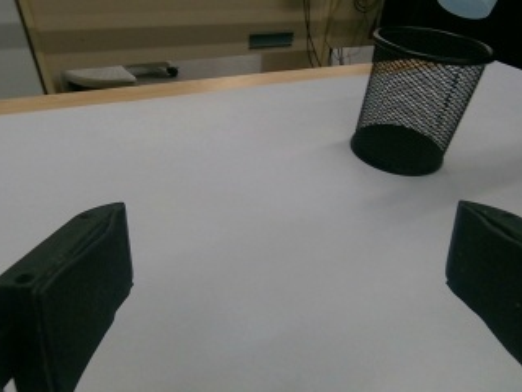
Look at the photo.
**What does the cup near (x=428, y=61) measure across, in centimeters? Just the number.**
7.7

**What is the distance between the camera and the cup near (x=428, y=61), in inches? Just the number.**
9.6

